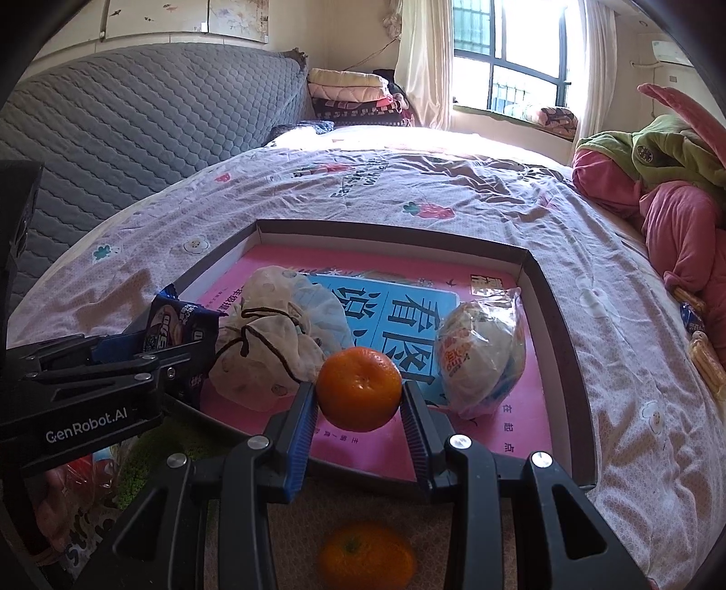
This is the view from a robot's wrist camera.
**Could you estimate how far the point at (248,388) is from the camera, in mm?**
Roughly 136 mm from the viewpoint.

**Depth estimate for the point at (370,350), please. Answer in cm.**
That's 12.0 cm.

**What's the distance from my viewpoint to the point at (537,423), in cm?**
Its depth is about 12.7 cm.

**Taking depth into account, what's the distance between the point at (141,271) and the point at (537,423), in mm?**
It comes to 384 mm.

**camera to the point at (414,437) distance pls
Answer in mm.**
Maybe 86 mm.

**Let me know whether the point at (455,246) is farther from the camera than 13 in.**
no

